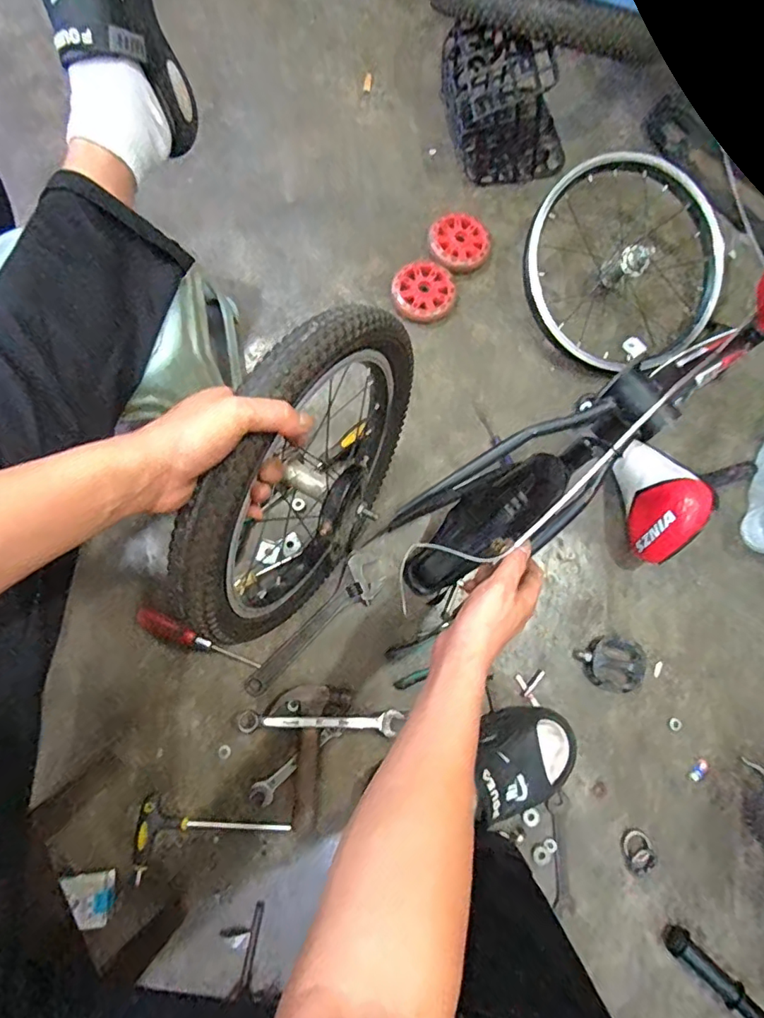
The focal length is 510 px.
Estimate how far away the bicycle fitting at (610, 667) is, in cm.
72.6
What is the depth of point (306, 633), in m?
0.714
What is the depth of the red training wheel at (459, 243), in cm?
84.7
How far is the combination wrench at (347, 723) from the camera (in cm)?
67.9
